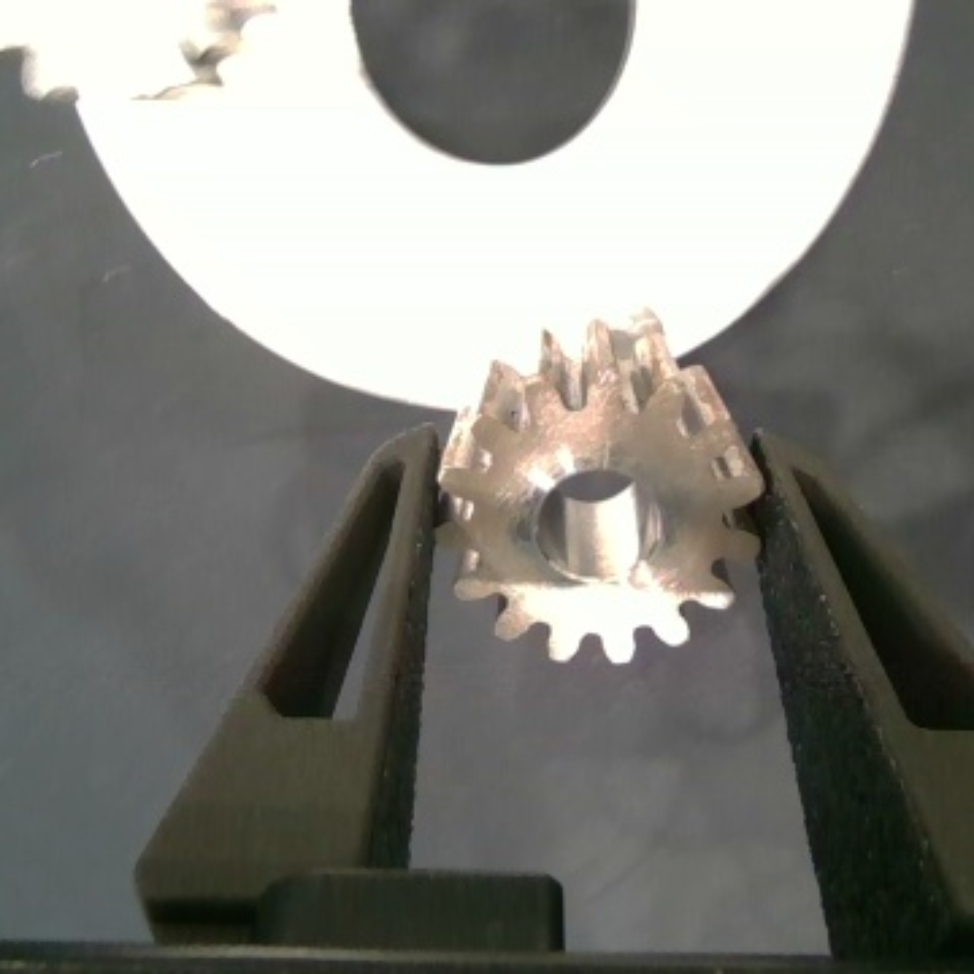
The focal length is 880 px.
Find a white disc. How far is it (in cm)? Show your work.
Location: (393, 258)
Endpoints: (128, 204), (837, 204)
Size in pixels = 837 − 128 = 709 px
Physical size ≈ 12.9 cm
Depth = focal length × physical size ÷ size in pixels = 880 × 12.9 ÷ 709 = 16.0 cm
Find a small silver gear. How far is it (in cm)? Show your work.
Location: (574, 550)
Endpoints: (463, 563), (734, 428)
Size in pixels = √((734 − 463)² + (563 − 428)²) = 303 px
Physical size ≈ 3.8 cm
Depth = focal length × physical size ÷ size in pixels = 880 × 3.8 ÷ 303 = 11.0 cm
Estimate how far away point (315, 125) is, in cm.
15.2
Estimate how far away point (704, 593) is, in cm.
11.5
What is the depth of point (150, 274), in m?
0.166
